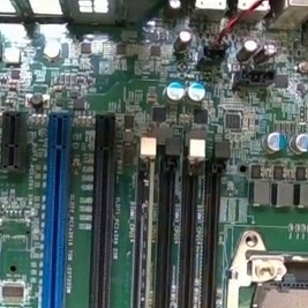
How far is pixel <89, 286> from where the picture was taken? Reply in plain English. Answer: The z-distance from the camera to pixel <89, 286> is 0.200 m.
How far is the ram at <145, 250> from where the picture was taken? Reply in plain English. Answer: The z-distance from the camera to the ram at <145, 250> is 0.202 m.
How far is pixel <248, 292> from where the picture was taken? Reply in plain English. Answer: The z-distance from the camera to pixel <248, 292> is 0.206 m.
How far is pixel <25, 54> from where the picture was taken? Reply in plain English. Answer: The z-distance from the camera to pixel <25, 54> is 0.206 m.
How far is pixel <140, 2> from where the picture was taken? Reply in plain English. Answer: The z-distance from the camera to pixel <140, 2> is 0.212 m.
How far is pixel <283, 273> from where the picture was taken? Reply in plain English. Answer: The z-distance from the camera to pixel <283, 273> is 0.207 m.
